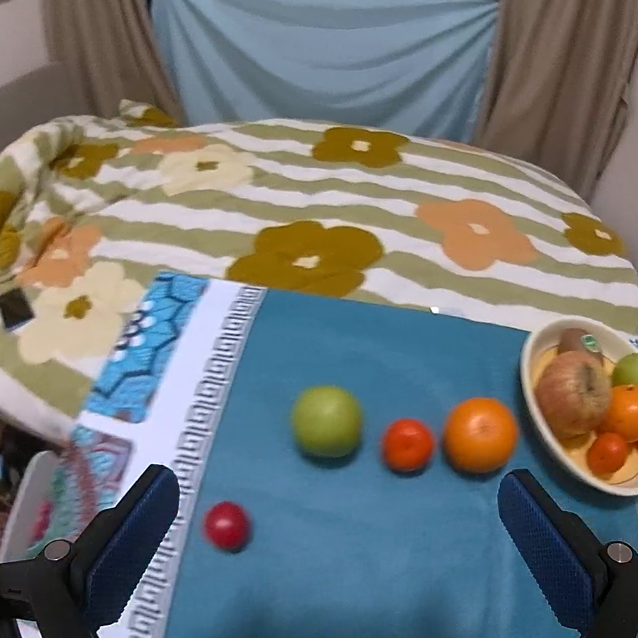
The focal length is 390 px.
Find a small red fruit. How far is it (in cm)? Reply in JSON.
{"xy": [226, 523], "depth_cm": 22.5}
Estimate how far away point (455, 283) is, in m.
0.71
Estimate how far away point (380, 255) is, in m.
0.72
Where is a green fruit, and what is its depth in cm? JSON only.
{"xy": [327, 421], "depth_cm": 25.5}
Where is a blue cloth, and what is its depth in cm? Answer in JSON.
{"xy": [389, 56], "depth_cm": 108.9}
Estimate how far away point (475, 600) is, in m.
0.22
